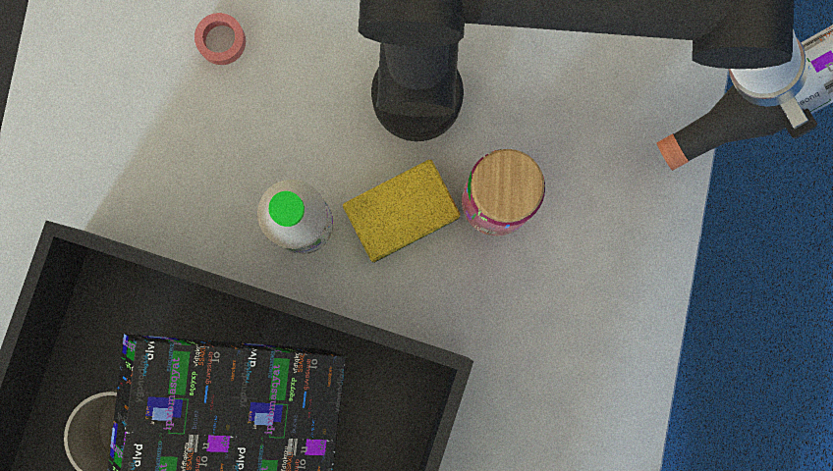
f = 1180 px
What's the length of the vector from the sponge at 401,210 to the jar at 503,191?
Around 5.9 inches.
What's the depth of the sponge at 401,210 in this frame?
Around 44.8 inches.
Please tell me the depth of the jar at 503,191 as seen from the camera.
Around 40.2 inches.
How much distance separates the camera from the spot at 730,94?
Around 41.5 inches.
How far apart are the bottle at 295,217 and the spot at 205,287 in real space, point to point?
Around 7.6 inches.
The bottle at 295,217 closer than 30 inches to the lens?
No.
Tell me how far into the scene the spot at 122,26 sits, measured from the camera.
Around 46.5 inches.
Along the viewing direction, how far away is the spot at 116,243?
Around 41.1 inches.
